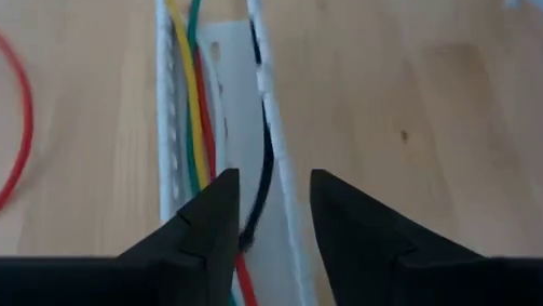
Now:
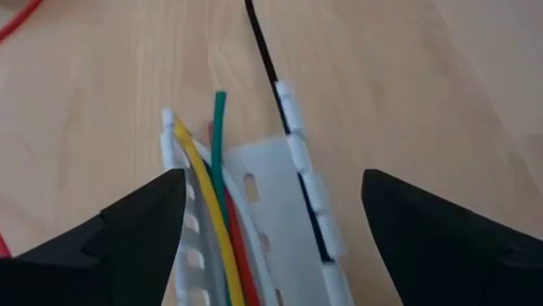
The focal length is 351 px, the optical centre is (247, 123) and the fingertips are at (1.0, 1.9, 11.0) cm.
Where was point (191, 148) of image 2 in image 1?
[175, 10]
